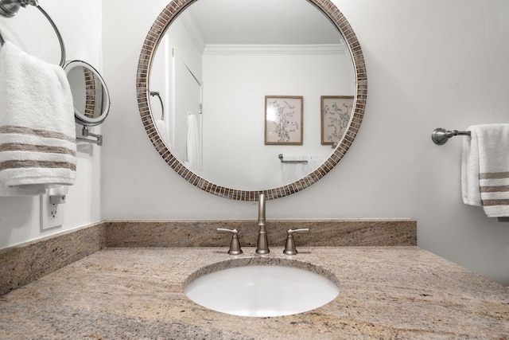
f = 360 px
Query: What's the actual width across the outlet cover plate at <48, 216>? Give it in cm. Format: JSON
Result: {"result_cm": 7.2}
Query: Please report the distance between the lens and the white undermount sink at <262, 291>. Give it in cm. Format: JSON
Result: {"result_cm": 118.5}
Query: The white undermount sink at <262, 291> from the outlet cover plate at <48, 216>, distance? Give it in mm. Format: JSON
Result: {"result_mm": 718}
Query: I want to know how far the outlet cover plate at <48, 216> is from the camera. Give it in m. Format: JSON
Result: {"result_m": 1.106}
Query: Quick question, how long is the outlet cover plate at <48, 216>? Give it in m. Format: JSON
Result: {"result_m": 0.106}
